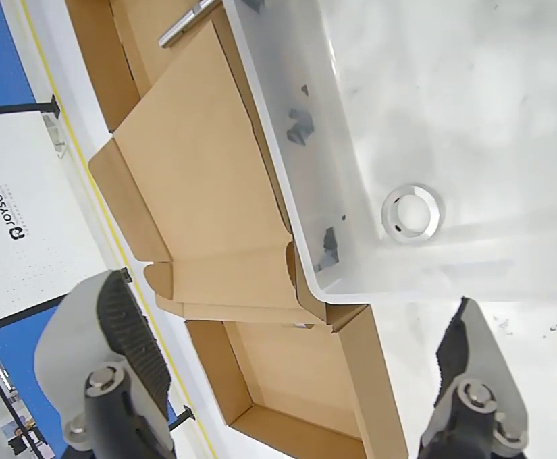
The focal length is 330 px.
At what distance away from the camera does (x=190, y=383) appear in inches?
102.64

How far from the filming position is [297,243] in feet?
0.828

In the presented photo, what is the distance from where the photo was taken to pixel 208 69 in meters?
0.328

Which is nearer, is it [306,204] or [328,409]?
[306,204]

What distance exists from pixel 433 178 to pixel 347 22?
0.145 meters

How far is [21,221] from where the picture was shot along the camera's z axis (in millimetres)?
2429

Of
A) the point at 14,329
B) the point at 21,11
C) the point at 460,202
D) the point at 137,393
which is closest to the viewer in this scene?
the point at 137,393

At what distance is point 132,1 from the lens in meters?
0.489

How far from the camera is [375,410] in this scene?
0.302 meters

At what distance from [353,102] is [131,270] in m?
2.740

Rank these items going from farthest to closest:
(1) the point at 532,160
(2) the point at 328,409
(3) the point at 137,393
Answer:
1. (2) the point at 328,409
2. (1) the point at 532,160
3. (3) the point at 137,393

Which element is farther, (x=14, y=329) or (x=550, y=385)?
(x=14, y=329)

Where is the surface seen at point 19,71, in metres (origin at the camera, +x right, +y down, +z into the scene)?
(-1.984, -1.214, 2.631)

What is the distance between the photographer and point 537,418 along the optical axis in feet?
0.779

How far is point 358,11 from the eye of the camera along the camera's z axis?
0.909 ft

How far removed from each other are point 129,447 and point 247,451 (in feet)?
8.944

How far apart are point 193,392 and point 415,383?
108.42 inches

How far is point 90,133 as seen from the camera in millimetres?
2424

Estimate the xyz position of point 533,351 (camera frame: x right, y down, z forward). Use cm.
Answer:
(20.4, 9.4, 23.3)

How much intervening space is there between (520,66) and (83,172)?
3.049 meters

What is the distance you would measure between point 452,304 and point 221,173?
0.266m

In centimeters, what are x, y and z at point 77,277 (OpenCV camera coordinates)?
(-163.6, 38.4, 261.8)

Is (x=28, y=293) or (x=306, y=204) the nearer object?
(x=306, y=204)
